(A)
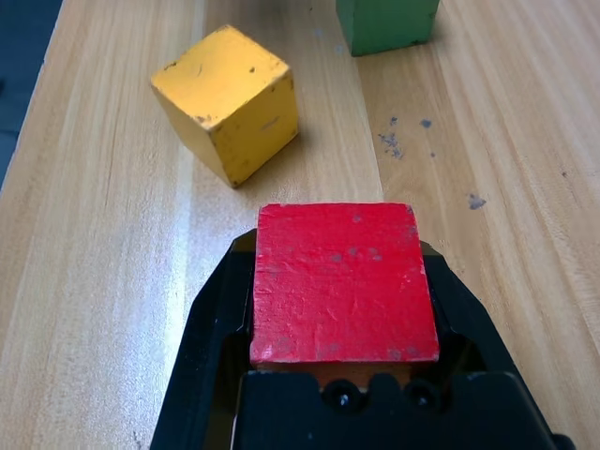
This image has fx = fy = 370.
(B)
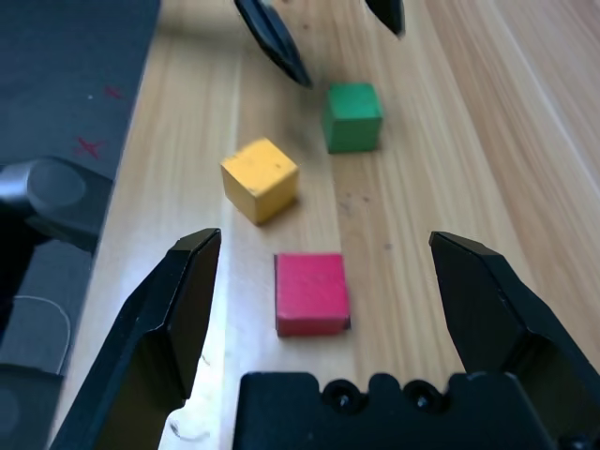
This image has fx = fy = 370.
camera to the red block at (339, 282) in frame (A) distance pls Roughly 3.4 inches from the viewpoint.
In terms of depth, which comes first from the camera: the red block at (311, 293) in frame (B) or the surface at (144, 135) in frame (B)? That's the red block at (311, 293) in frame (B).
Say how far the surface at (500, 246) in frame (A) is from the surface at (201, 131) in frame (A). Approximately 4.7 inches.
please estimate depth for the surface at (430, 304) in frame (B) Looks like 9.8 inches.
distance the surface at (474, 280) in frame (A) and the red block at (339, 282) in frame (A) Estimated: 2.8 inches.
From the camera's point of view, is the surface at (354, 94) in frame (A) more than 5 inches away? Yep
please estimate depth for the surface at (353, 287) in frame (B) The surface at (353, 287) in frame (B) sits about 10.0 inches away.
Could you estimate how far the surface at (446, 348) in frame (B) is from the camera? Roughly 9.2 inches from the viewpoint.
